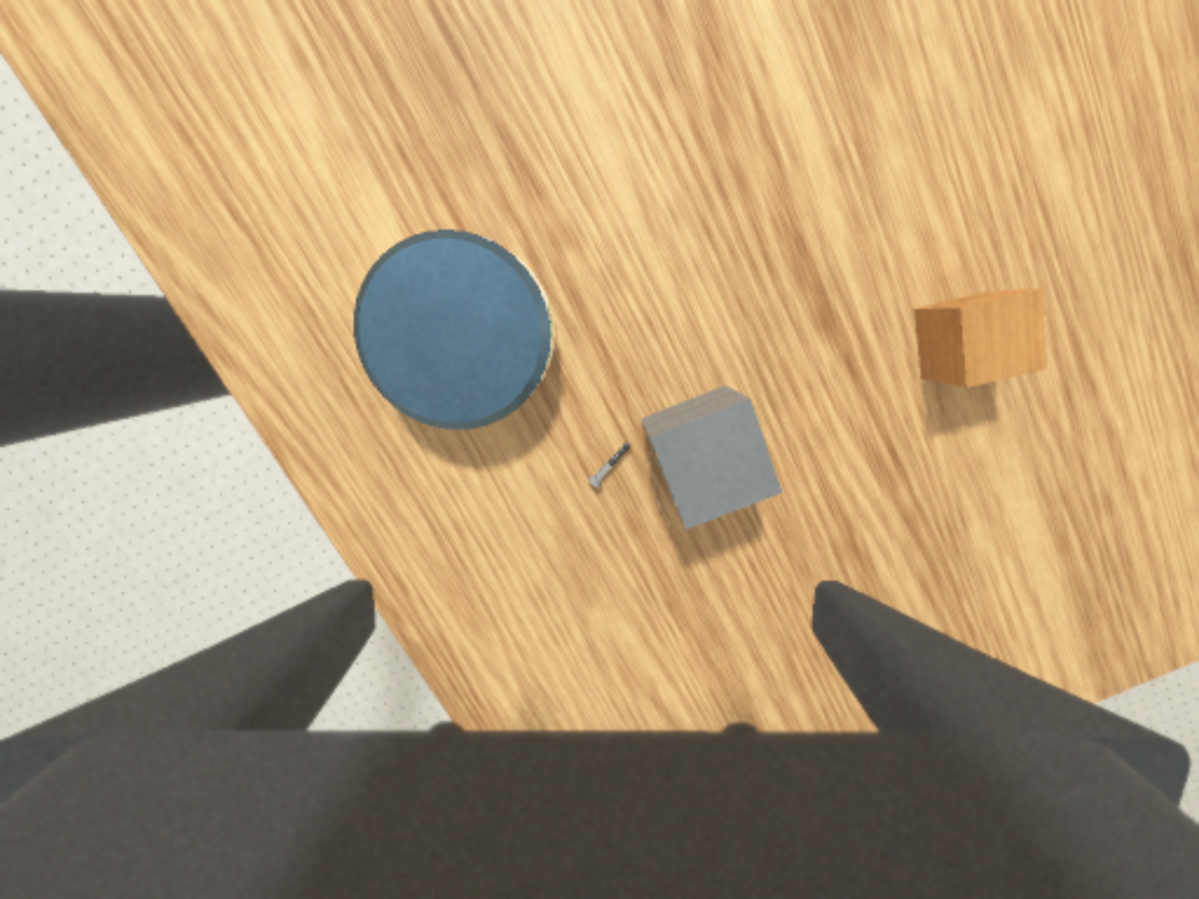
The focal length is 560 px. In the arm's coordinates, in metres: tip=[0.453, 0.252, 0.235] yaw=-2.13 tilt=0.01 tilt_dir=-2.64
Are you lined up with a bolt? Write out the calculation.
Bolt: pixel (610, 464)
Where the gripper would land: (591, 440)
Offset right in the image ≈ 0.010 m
Offset up in the image ≈ -0.012 m
Image right, in the arm's axes = (cos(yaw), sin(yaw)) = (cos(-2.13), sin(-2.13)) = (-0.531, -0.848)
Image up, in the arm's axes = (-sin(yaw), cos(yaw)) = (0.848, -0.531)
Move = offset right × image right + offset up × image up = 0.010 × (-0.531, -0.848) + (-0.012) × (0.848, -0.531) = (-0.015, -0.002) m
Goal = tip + move = (0.453, 0.252) + (-0.015, -0.002) = (0.438, 0.250) m
Length of the move = √((-0.015)² + (-0.002)²) = 0.015 m
Lined up (within 0.02 m)? 0.015 < 0.02, so yes
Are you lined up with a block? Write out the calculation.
Block: pixel (713, 455)
Where the gripper would land: (591, 440)
Offset right in the image ≈ 0.052 m
Offset up in the image ≈ 0.003 m
Image right, in the arm's axes = (cos(yaw), sin(yaw)) = (cos(-2.13), sin(-2.13)) = (-0.531, -0.848)
Image up, in the arm's axes = (-sin(yaw), cos(yaw)) = (0.848, -0.531)
Move = offset right × image right + offset up × image up = 0.052 × (-0.531, -0.848) + 0.003 × (0.848, -0.531) = (-0.025, -0.046) m
Goal = tip + move = (0.453, 0.252) + (-0.025, -0.046) = (0.428, 0.206) m
Length of the move = √((-0.025)² + (-0.046)²) = 0.052 m
Lined up (within 0.02 m)? 0.052 ≥ 0.02, so no
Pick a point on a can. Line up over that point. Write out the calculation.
Can: pixel (453, 328)
Where the gripper would land: (591, 440)
Offset right in the image ≈ -0.059 m
Offset up in the image ≈ 0.056 m
Image right, in the arm's axes = (cos(yaw), sin(yaw)) = (cos(-2.13), sin(-2.13)) = (-0.531, -0.848)
Image up, in the arm's axes = (-sin(yaw), cos(yaw)) = (0.848, -0.531)
Move = offset right × image right + offset up × image up = -0.059 × (-0.531, -0.848) + 0.056 × (0.848, -0.531) = (0.079, 0.020) m
Goal = tip + move = (0.453, 0.252) + (0.079, 0.020) = (0.532, 0.272) m
Length of the move = √(0.079² + 0.020²) = 0.081 m
Lined up before the move (within 0.02 m)? 0.081 ≥ 0.02, so no
